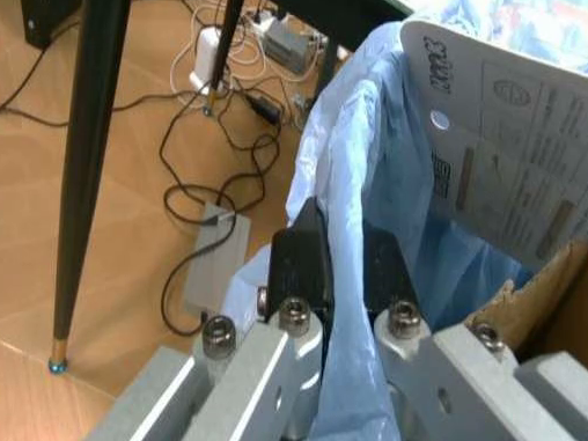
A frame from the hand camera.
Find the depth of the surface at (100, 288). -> 852 mm
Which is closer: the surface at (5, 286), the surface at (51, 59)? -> the surface at (5, 286)
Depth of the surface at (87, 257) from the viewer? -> 876 mm
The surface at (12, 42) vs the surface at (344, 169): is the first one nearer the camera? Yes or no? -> no
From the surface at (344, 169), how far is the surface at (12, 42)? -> 1361 mm
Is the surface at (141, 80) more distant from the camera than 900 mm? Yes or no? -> yes
